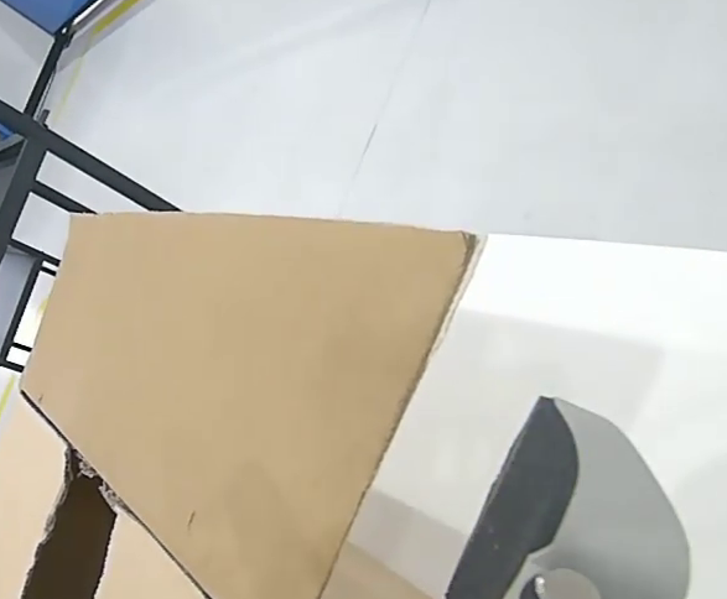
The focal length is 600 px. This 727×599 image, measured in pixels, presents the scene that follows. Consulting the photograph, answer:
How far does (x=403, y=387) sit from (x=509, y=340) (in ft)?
0.610

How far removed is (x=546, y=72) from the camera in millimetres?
1239

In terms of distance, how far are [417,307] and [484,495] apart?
17.7 centimetres

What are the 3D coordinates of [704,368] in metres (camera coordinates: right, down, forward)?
(0.131, 0.030, 0.252)

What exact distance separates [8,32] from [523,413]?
11.708 feet

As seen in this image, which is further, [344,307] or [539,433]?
[344,307]

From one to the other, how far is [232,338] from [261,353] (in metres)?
0.018

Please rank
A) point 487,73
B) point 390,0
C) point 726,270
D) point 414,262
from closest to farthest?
point 414,262 → point 726,270 → point 487,73 → point 390,0

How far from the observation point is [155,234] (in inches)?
10.17

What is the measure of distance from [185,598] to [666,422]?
0.646 ft

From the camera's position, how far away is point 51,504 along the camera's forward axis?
257 millimetres

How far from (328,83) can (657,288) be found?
1570 mm

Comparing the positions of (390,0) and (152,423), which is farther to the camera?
(390,0)

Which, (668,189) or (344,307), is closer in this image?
(344,307)

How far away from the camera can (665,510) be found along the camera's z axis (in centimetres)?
8.3

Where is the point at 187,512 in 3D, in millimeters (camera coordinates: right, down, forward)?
(-56, 70, 177)

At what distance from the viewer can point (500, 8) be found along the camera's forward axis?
140.2 cm

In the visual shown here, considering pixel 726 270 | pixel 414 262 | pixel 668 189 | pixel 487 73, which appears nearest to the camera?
pixel 414 262

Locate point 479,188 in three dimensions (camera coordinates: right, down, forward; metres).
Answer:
(0.213, -0.190, 1.216)

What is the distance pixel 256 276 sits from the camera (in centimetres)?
19.3

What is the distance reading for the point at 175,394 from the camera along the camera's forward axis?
20.4cm

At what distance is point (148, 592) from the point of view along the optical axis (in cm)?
17.8

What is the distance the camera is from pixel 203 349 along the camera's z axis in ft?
0.655
